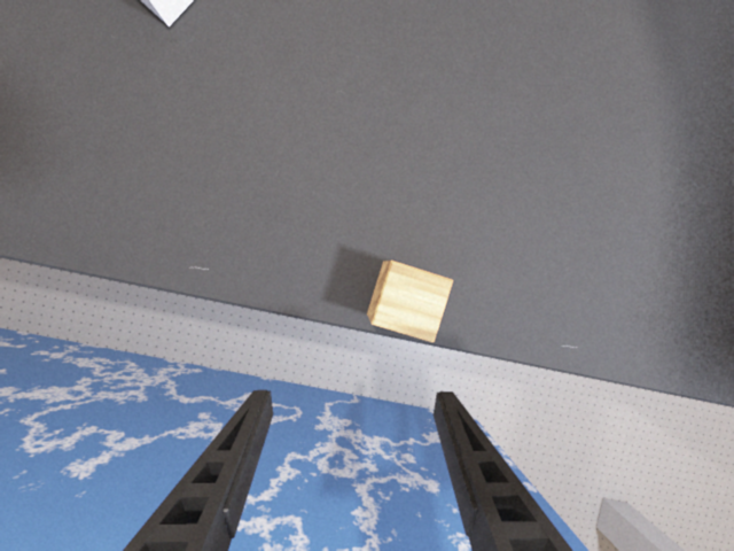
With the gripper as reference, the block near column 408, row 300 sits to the right.
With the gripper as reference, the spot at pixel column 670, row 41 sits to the right.
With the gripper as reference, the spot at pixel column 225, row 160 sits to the left.
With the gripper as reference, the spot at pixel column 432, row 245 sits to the right.
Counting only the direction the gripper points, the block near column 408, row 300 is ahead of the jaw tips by 0.052 m.
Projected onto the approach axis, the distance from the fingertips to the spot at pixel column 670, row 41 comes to 0.150 m.
